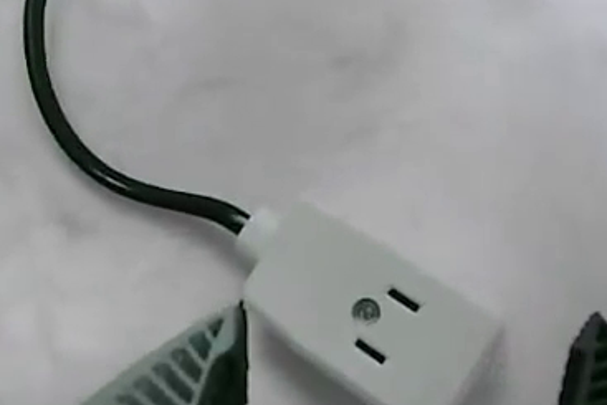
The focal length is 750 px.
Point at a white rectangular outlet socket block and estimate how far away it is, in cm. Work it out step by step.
Pixel: (351, 306)
Edges: (246, 229), (468, 387)
Apparent span = √((468 - 246)² + (387 - 229)²) = 272 px
Actual span ≈ 5.1 cm
Distance = focal length × actual span / apparent span = 750 × 5.1 / 272 = 14.1 cm
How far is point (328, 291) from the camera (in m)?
0.14
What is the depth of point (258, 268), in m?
0.14
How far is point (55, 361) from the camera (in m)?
0.16
